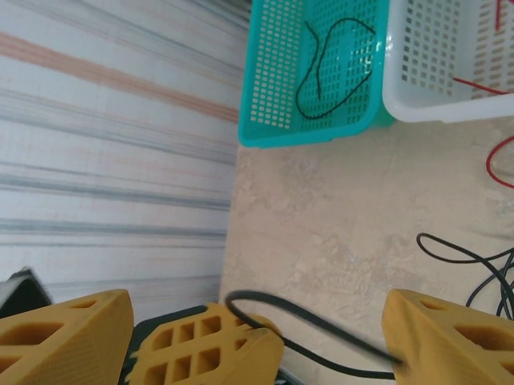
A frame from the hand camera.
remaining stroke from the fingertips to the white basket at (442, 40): 32.5 centimetres
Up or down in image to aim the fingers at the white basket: up
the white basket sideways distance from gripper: right by 20.6 centimetres
